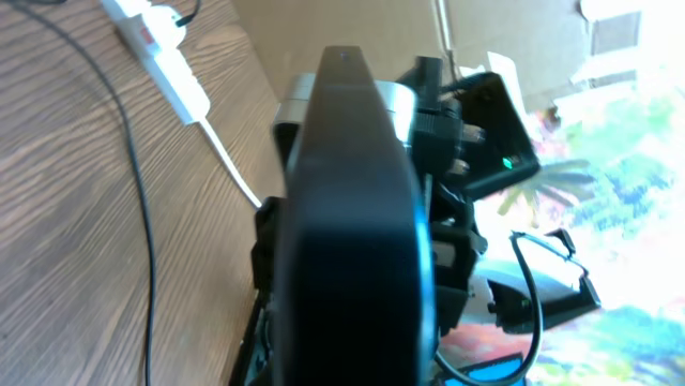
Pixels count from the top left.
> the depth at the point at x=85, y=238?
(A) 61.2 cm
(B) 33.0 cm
B
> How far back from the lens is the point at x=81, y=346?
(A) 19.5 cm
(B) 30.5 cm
B
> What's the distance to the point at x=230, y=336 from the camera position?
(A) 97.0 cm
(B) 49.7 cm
B
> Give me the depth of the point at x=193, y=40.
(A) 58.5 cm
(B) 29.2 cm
A
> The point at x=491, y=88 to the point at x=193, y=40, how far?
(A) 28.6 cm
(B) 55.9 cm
B
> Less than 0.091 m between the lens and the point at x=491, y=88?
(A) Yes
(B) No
B
